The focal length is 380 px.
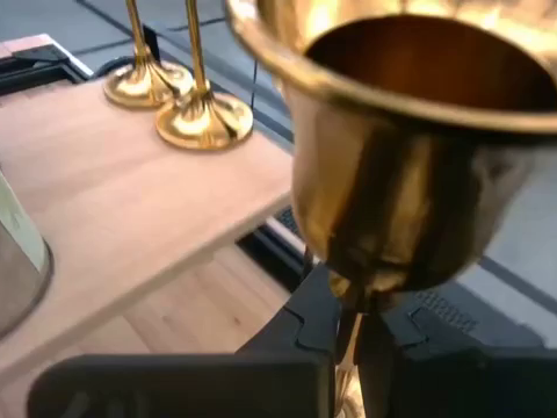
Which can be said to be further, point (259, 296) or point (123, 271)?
point (259, 296)

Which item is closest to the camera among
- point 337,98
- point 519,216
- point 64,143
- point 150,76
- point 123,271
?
point 337,98

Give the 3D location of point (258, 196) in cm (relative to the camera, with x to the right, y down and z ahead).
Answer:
(-1.1, -0.7, 22.2)

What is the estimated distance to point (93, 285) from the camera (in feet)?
0.59

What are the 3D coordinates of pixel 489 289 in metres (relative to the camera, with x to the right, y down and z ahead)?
(0.780, 0.299, 1.332)

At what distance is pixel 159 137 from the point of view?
10.28 inches

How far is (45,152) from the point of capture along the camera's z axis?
0.24 meters

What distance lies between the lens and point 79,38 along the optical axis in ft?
8.47

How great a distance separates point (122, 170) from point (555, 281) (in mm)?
1644

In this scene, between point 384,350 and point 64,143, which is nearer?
point 384,350

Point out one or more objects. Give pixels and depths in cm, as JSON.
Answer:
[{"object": "gold candlestick", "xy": [426, 151], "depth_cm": 4.7}]

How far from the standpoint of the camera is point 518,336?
493mm

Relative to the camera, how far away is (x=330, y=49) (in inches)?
2.99

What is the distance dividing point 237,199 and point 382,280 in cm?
15.9

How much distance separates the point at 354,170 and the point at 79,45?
2970 millimetres

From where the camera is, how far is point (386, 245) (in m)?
0.06

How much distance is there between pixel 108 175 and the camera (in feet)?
0.76

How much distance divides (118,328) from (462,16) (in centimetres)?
33.1
